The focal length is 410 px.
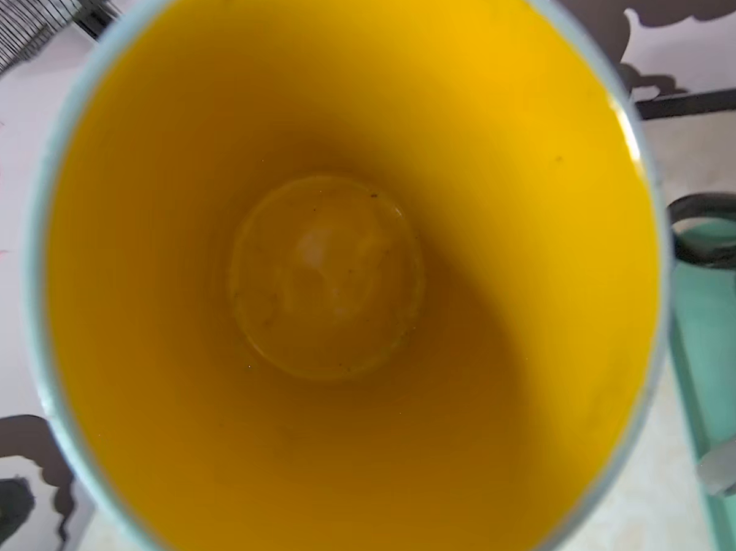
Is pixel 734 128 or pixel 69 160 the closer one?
pixel 69 160

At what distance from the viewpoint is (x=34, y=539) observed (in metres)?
0.583

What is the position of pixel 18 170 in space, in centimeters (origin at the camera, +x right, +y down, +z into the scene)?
(-46.3, -13.0, 52.7)

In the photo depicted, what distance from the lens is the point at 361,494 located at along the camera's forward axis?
0.282 ft

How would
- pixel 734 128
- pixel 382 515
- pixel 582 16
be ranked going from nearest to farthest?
1. pixel 382 515
2. pixel 734 128
3. pixel 582 16

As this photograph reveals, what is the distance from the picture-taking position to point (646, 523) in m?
0.269

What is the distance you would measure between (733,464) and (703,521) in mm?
87

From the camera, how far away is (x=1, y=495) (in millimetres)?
194

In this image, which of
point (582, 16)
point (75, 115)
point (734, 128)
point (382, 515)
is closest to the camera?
point (75, 115)

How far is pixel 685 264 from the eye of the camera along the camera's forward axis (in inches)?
12.34

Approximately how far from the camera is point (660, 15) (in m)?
0.354

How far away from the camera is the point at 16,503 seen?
0.641ft

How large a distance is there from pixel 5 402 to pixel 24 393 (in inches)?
0.84

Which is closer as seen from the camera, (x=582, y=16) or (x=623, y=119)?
(x=623, y=119)

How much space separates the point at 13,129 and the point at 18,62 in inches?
3.23

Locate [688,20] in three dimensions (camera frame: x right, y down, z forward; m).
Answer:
(0.267, -0.200, 0.349)

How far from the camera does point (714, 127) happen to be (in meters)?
0.346

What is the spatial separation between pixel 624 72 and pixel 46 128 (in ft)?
2.297

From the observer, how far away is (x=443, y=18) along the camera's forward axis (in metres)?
0.059

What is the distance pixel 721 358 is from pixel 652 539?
118 millimetres

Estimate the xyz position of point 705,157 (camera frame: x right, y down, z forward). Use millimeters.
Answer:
(271, -89, 339)

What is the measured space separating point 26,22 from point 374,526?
654 millimetres

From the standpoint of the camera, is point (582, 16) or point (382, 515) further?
point (582, 16)
